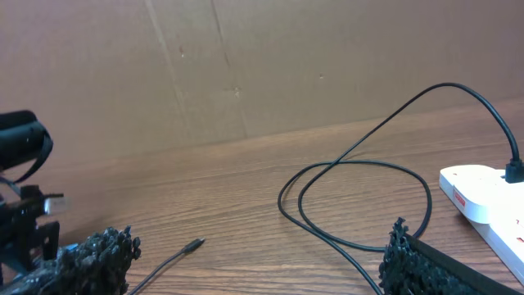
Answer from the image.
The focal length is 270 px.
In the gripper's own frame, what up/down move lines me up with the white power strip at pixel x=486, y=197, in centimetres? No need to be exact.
8 cm down
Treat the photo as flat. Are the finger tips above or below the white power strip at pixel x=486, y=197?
below
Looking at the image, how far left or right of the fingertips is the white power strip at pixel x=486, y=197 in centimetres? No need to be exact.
22 cm right
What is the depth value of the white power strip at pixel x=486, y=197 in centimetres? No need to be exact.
roughly 26 cm
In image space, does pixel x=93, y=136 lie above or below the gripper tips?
above
